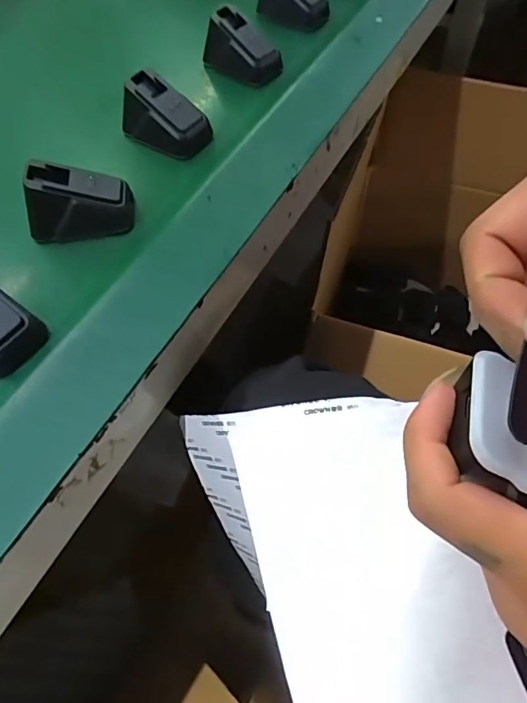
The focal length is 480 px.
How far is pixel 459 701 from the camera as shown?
216 millimetres

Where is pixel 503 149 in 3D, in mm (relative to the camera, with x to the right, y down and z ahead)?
(383, -322, 760)

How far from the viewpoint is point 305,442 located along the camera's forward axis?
0.260 metres

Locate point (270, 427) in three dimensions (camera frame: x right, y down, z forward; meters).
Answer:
(0.004, 0.042, 0.263)

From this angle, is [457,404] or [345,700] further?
[345,700]

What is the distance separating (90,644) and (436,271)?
96.4 cm

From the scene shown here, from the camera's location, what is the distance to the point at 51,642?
83.4cm

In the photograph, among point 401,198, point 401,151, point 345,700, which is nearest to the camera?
point 345,700

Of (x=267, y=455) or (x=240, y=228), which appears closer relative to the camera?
(x=267, y=455)

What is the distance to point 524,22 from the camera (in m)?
0.923

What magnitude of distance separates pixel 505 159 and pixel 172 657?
0.927 meters

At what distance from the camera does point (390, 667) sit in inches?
8.53

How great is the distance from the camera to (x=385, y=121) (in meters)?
0.727

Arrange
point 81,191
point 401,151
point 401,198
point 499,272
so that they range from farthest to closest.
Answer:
point 401,198 > point 401,151 > point 81,191 > point 499,272

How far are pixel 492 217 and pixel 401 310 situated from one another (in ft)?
2.882

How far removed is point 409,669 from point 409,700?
0.012 meters

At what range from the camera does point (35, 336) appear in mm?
287

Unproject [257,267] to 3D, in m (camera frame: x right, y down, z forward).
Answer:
(-0.004, -0.063, 0.358)

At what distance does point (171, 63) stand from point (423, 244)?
60.5 cm

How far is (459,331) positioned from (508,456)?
90.0 cm

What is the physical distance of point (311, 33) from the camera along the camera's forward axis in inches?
19.19

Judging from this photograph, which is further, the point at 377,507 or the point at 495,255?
the point at 377,507

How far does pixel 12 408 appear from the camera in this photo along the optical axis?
0.261 m
